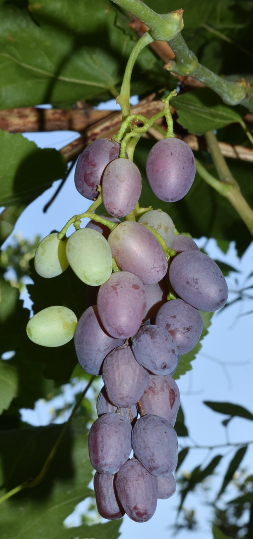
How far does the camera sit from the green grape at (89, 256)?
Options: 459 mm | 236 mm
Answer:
236 mm
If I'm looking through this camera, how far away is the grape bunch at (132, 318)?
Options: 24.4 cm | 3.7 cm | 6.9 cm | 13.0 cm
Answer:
24.4 cm
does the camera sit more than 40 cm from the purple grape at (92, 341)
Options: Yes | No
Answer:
No
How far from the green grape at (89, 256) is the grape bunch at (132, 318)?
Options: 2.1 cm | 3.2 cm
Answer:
3.2 cm
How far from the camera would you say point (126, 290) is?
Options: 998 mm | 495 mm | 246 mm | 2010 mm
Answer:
246 mm
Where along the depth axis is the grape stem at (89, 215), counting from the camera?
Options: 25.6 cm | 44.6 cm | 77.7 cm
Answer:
25.6 cm
